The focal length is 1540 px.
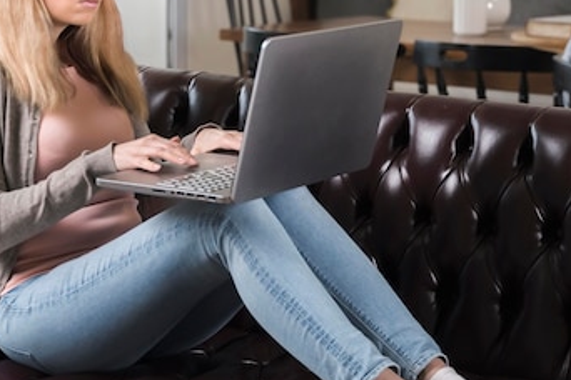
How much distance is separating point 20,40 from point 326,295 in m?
0.69

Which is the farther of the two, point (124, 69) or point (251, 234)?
point (124, 69)

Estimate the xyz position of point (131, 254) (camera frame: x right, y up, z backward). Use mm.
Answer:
(-242, -101, -2443)

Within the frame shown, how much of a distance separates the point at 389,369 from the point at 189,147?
580 mm

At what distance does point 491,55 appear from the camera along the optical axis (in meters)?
4.23

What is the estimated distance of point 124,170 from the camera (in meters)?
2.38

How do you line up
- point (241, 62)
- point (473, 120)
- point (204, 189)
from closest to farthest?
1. point (204, 189)
2. point (473, 120)
3. point (241, 62)

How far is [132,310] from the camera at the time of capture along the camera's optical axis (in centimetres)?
244

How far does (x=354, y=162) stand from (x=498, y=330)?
1.30 feet

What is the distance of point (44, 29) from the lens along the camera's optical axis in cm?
261

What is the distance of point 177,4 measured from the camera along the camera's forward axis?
19.6 feet

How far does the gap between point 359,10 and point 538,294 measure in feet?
13.8

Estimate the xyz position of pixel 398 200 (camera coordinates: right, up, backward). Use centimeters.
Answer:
(20, -2, -273)

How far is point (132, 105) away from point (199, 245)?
464 millimetres

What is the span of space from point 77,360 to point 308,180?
1.60 feet

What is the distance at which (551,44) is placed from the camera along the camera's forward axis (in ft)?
14.8

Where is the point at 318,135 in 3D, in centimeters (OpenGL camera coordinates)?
(5, 8, -237)

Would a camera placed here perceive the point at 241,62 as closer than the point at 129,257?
No

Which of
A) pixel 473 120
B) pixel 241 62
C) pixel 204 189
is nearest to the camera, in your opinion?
pixel 204 189

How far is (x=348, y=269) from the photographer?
2429mm

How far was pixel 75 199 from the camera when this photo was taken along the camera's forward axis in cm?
242

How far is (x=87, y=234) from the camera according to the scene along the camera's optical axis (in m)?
2.66
